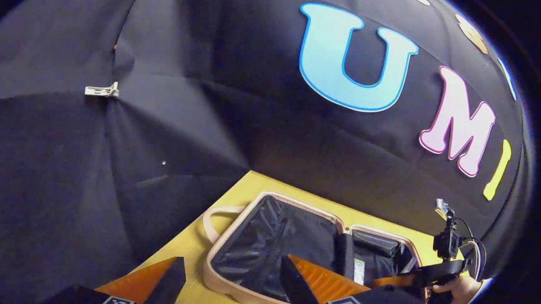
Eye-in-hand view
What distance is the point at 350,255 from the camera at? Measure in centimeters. Around 32.5cm.
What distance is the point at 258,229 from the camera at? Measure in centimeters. Around 36.2cm.
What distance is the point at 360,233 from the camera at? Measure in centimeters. Around 41.1cm.
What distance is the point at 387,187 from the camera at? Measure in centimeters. Around 53.2cm.
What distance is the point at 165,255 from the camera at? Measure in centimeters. Around 27.8cm.
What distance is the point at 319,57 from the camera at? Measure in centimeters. Around 41.9cm.
